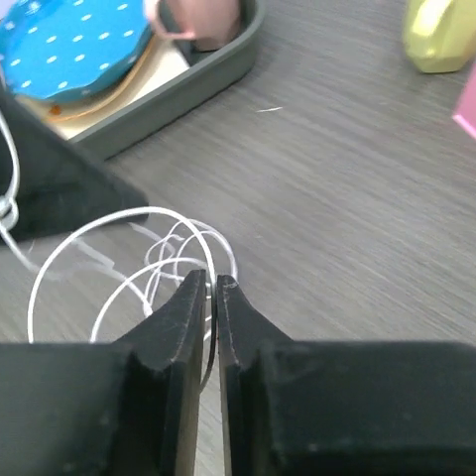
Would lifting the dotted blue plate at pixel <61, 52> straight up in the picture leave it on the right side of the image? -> no
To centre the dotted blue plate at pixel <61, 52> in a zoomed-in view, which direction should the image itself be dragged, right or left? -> right
